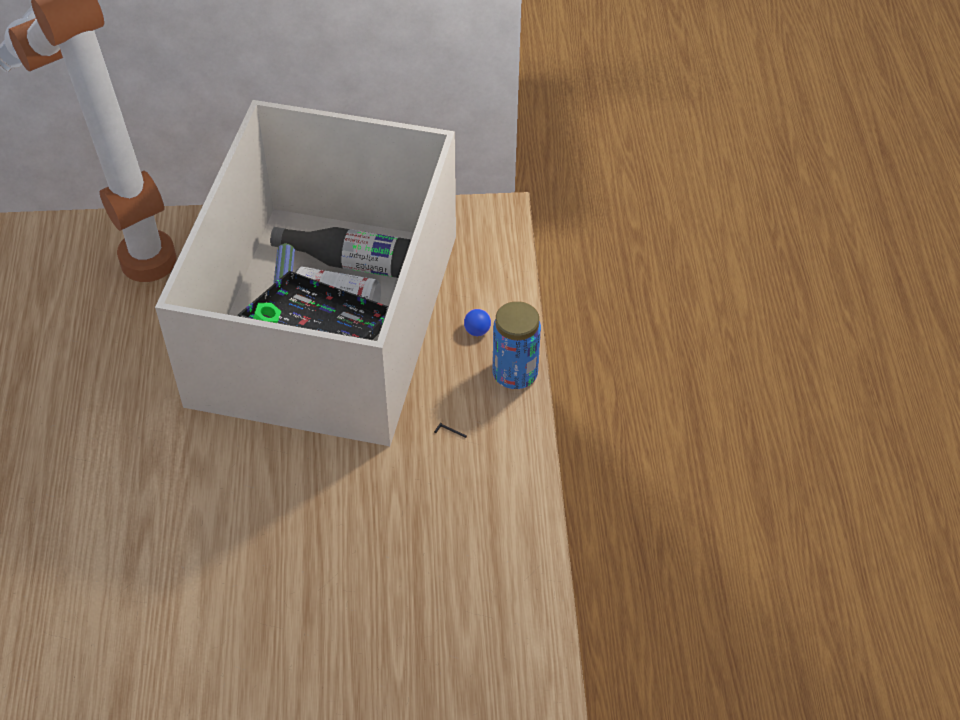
Query: What's the camera depth reading for the jar, in meters? Roughly is fine.
Result: 1.9
Query: Range to the nut, in meters? Roughly is fine.
Result: 1.9
Query: 0.027 metres wide hole, the jar pass or not
Answer yes or no.
Result: No
